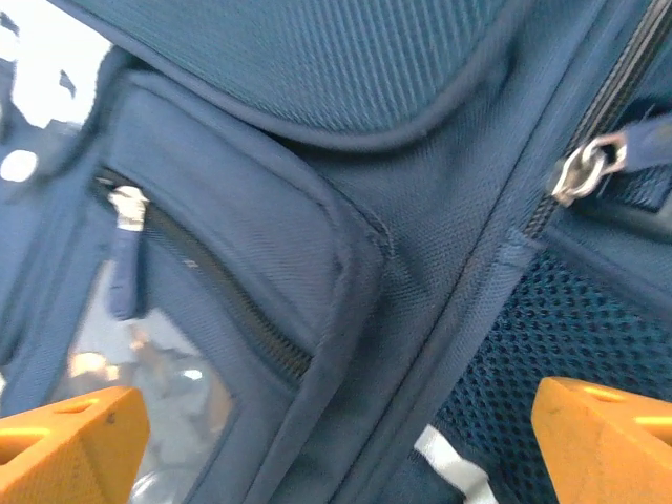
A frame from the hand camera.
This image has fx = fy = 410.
how far till the fingertips are even with the zipper at (137, 214)
A. 3.2 cm B. 6.6 cm C. 2.3 cm D. 4.6 cm
B.
what's the in-plane offset to the backpack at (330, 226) from the tool tip's line
A. 0.3 cm to the left, 3.0 cm down B. 0.3 cm to the left, 3.0 cm up
B.
Determine if the end effector, advanced 2 cm along its pointing direction, would still be short of the backpack.
A. No B. Yes
B.
The gripper needs to line up with the zipper at (137, 214); what side-to-side move does that take?
A. 7.2 cm to the right B. 7.2 cm to the left
B.
